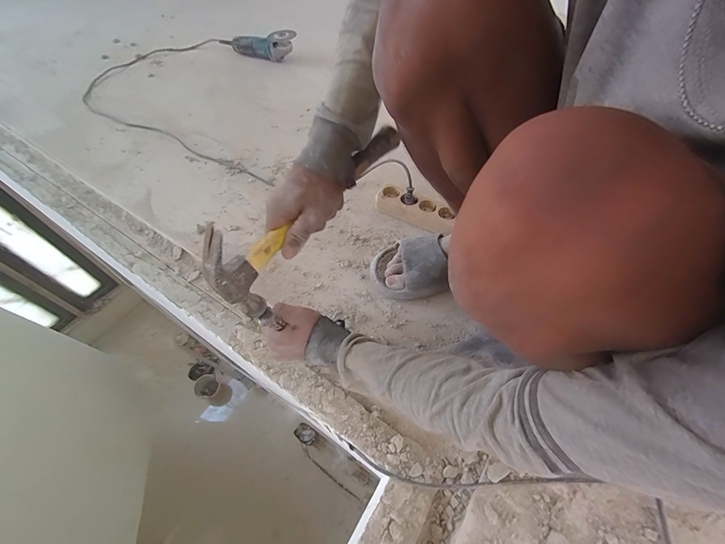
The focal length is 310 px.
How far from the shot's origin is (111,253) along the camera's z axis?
2.314ft

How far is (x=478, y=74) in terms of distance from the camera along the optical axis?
9.92 inches

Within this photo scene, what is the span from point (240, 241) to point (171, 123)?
60.6 cm

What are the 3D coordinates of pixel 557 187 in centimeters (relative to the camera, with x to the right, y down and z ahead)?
(8.3, -3.6, 13.3)

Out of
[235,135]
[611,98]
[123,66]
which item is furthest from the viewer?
[123,66]

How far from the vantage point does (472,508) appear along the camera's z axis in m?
0.412

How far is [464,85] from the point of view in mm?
259

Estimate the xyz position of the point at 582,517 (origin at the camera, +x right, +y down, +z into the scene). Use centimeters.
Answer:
(28.5, 31.8, 40.4)

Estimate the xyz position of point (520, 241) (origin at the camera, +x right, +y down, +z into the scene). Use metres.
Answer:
(0.070, -0.013, 0.138)

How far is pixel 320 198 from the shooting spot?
349 mm

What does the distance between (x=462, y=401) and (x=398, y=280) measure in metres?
0.296

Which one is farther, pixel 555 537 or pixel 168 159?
pixel 168 159

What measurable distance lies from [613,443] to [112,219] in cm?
100.1

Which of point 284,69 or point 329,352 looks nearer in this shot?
point 329,352

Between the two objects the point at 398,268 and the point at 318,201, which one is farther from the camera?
the point at 398,268

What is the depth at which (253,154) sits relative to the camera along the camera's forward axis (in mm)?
861

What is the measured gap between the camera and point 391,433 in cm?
48.9

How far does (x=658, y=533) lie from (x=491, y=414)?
0.348 meters

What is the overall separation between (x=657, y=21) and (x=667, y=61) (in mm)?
22

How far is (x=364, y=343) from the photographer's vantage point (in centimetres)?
41.9

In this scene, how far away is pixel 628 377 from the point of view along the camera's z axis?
0.588ft

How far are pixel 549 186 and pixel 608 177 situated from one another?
20 millimetres

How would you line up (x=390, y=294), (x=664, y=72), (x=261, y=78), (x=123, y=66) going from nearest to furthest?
(x=664, y=72) → (x=390, y=294) → (x=261, y=78) → (x=123, y=66)
